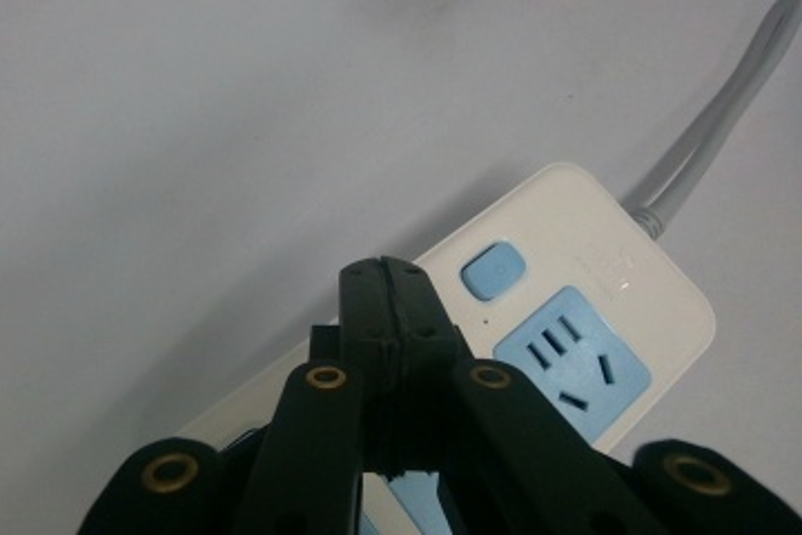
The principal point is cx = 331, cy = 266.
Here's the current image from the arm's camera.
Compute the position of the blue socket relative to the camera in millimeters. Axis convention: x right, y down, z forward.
(65, 24, 130)
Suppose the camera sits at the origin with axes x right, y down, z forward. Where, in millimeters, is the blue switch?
(45, 2, 135)
